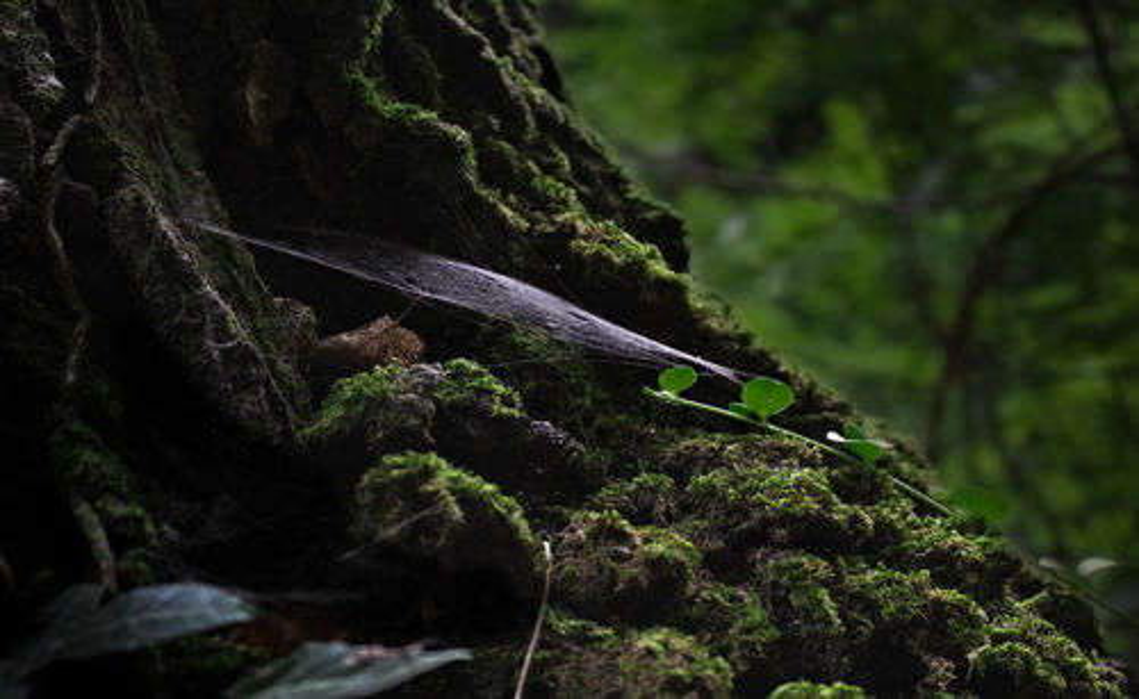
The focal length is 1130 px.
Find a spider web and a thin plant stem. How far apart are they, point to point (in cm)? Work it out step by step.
Spider web: at (474, 292), depth ≈ 49.4 cm
Thin plant stem: at (800, 438), depth ≈ 49.2 cm
Difference in the image plane ≈ 15.6 cm
Depth difference = 49.4 − 49.2 = 0.2 cm
Distance = √(difference in the image plane² + depth difference²) = √(15.6² + 0.2²) = 15.6 cm
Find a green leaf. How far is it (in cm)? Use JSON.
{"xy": [126, 620], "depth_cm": 34.7}
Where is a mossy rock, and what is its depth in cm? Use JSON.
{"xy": [447, 520], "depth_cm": 38.6}
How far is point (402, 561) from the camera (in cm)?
38.9
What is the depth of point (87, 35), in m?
0.461
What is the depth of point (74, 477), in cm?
38.0
